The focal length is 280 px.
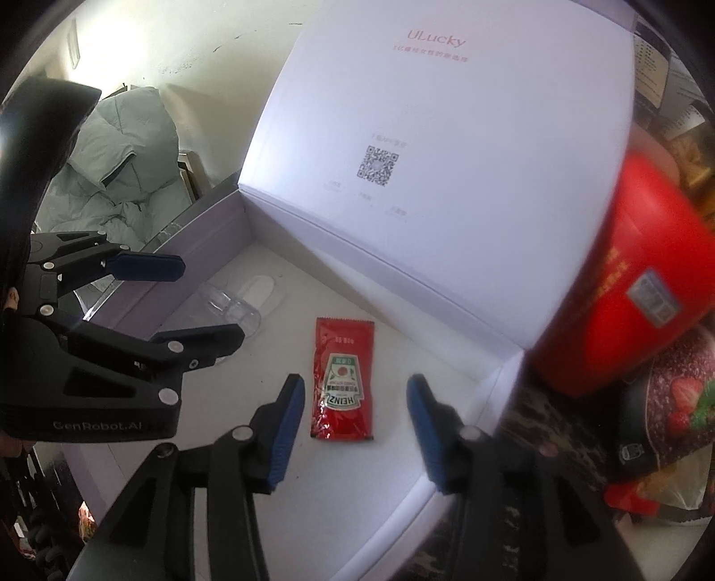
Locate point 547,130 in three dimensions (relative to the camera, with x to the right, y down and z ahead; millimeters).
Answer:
(86, -80, 80)

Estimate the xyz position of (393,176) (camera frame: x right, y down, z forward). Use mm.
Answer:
(19, -66, 124)

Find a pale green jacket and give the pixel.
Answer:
[121, 170]

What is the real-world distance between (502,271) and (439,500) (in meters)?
0.10

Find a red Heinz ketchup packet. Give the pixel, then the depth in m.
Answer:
(342, 380), 0.156 m

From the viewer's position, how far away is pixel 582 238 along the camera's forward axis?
8.6cm

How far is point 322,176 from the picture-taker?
0.14 m

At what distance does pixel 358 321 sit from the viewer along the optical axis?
18.0cm

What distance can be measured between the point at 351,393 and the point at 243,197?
6.36 inches

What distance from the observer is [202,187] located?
692 millimetres

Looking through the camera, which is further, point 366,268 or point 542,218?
point 366,268

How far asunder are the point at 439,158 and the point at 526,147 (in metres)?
0.04

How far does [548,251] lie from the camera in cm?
9.6

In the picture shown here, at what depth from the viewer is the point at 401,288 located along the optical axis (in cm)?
14.7

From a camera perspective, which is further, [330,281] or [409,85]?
[330,281]

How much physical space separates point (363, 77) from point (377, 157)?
0.06 meters

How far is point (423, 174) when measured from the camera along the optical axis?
117 millimetres

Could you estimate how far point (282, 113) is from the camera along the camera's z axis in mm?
147

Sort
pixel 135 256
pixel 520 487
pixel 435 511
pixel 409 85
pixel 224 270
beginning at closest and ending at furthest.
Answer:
pixel 520 487 < pixel 435 511 < pixel 409 85 < pixel 135 256 < pixel 224 270
